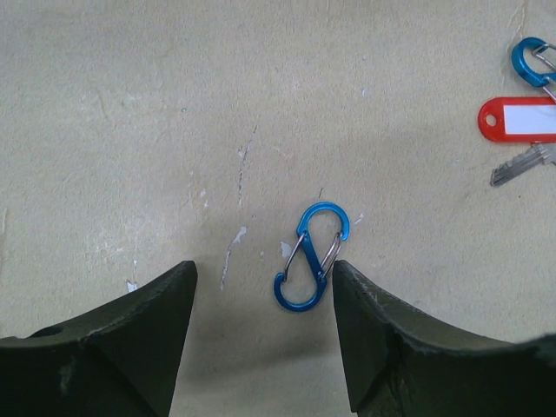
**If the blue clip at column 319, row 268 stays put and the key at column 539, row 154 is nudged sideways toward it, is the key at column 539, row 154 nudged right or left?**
left

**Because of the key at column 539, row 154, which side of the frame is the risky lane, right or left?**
right

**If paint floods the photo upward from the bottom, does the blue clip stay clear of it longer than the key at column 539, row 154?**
no

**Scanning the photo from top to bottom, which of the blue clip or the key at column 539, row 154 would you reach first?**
the key

